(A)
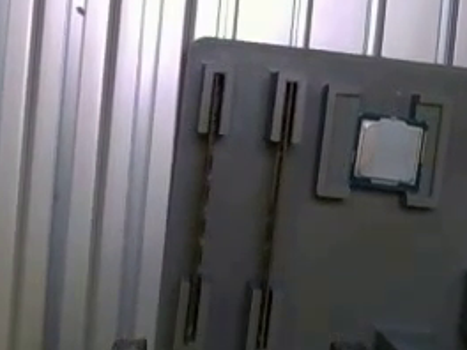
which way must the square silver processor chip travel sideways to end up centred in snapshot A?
left

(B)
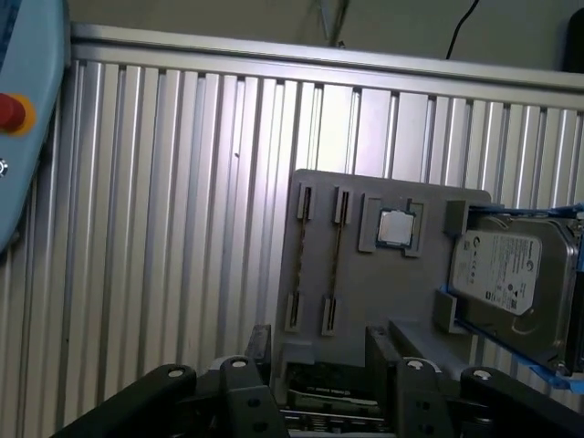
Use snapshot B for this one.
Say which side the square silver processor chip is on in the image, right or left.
right

